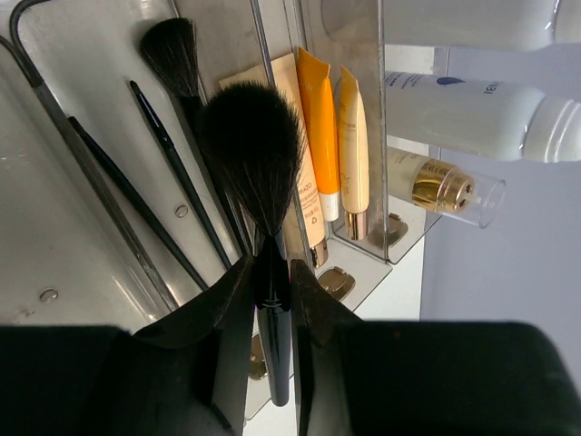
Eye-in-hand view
Please tell me the depth of the spot at (x=23, y=110) as seen from the camera. Answer in centimetres. No need to be exact. Number only.
14

Figure out whether the spot at (x=385, y=140) or the spot at (x=517, y=124) is nearer the camera.
spot at (x=517, y=124)

What is the range offset of the spot at (x=513, y=233) behind the spot at (x=162, y=124) in centimetres? No need to be exact. Number only.
25

Please give distance of the spot at (x=23, y=110) from the spot at (x=385, y=140). Answer in centimetres. No need to be exact. Number only.
19

